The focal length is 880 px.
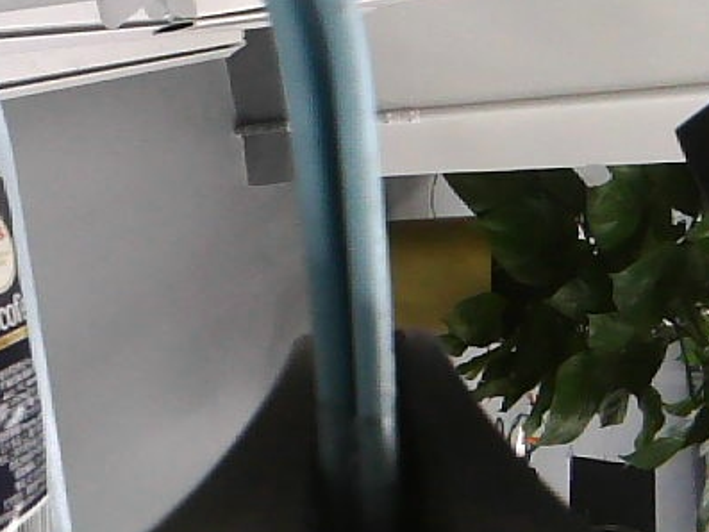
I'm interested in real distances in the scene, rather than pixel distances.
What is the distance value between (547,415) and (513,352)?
150 millimetres

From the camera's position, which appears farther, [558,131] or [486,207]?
[486,207]

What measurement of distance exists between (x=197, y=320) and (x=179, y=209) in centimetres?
19.2

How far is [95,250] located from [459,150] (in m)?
0.578

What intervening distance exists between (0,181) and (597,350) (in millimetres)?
1446

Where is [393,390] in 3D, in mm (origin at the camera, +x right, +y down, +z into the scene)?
(4, 13, 94)

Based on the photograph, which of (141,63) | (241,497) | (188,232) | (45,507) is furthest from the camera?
(188,232)

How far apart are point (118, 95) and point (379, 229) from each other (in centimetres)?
135.2

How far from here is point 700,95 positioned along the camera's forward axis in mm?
1217

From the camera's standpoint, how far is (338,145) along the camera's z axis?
0.088 m

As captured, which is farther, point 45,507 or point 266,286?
point 266,286

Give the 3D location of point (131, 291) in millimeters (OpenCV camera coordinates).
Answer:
(-345, 39, 1398)

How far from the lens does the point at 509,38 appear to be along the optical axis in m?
1.329

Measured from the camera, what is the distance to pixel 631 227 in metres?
1.528

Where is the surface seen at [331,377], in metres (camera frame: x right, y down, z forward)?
(-0.002, 0.011, 0.092)

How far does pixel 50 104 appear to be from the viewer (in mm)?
1250

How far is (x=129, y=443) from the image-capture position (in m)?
1.404

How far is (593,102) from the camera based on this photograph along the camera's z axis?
1.284m

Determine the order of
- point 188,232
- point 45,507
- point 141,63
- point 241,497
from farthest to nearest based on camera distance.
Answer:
1. point 188,232
2. point 141,63
3. point 45,507
4. point 241,497

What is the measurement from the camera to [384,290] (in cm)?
9.4

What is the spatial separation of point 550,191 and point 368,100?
1767 mm

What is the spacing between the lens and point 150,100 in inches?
56.37

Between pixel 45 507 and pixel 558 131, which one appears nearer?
pixel 45 507
